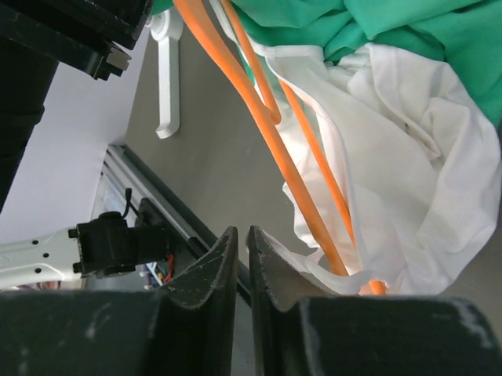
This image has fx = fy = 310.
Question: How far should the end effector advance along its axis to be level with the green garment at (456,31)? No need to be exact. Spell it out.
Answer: Fourteen centimetres.

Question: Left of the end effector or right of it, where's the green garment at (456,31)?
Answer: Right.

